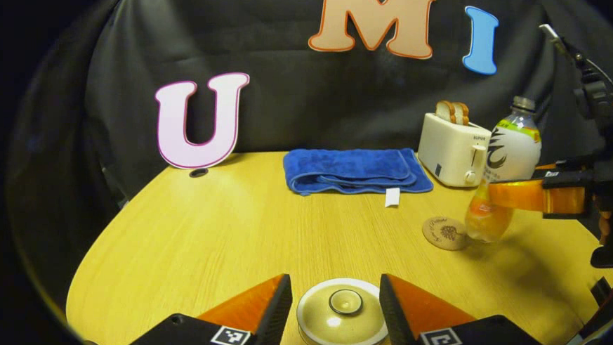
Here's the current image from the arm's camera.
Is the bottle seen at [508, 154] at a shallower depth than the folded blue towel seen at [354, 171]? Answer: yes
Distance from camera: which is greater, the white toaster seen at [456, 150] or the round cork coaster seen at [445, 234]? Answer: white toaster
Is the wooden table seen at [206, 235] at a shallower depth than the cream teacup seen at [342, 341]? Answer: no
Find which of the point at [232, 223] and the point at [360, 95] lies farther from the camera. Answer: point at [360, 95]
quick q: the point at [388, 153] farther from cam than the point at [528, 190]? Answer: yes
